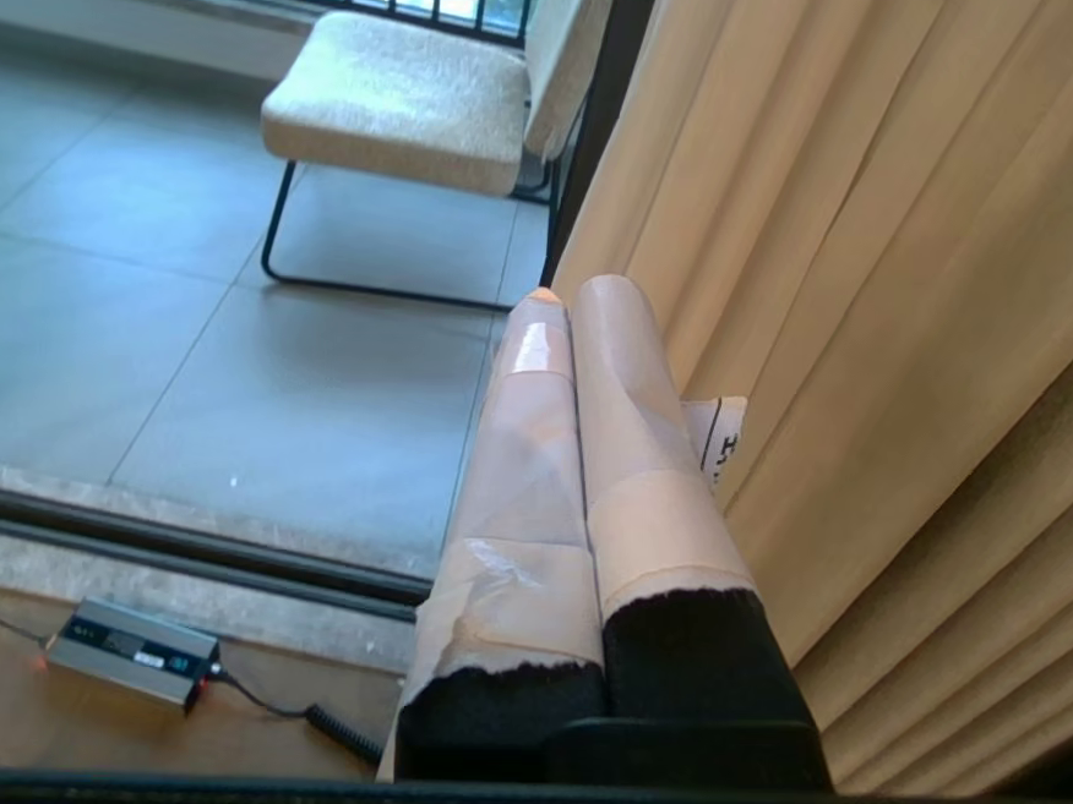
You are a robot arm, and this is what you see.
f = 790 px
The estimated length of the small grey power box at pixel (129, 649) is 9 inches.
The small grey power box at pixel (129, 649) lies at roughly 44 inches from the camera.
